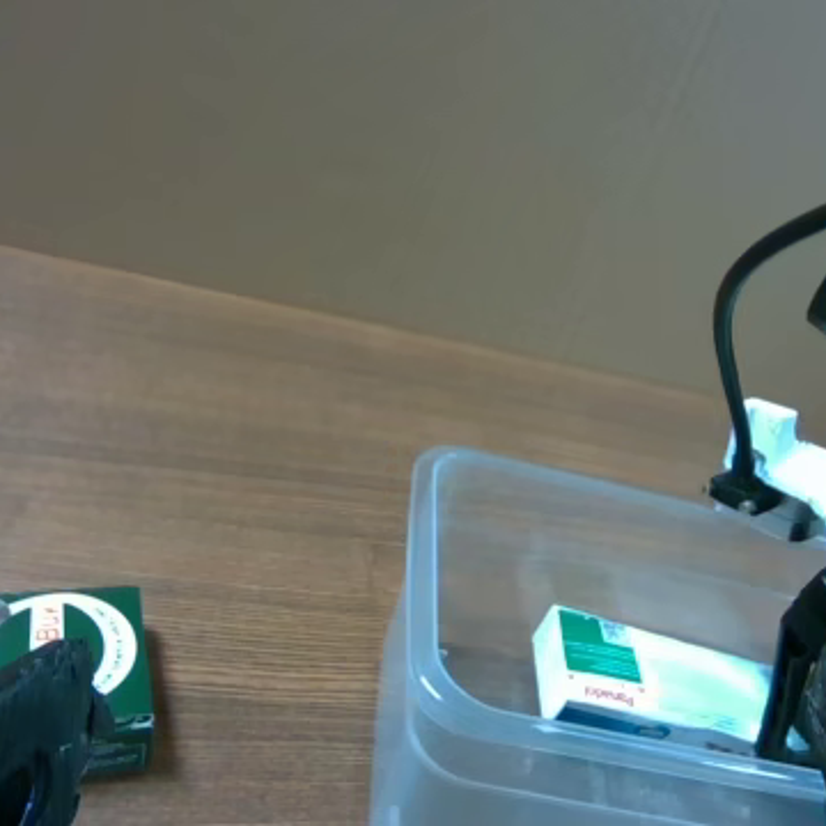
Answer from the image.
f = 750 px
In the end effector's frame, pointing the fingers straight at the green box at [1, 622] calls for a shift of 15.7 cm left and 10.4 cm down.
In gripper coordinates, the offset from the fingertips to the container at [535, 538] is 3.2 cm right, 10.9 cm down and 18.3 cm forward.
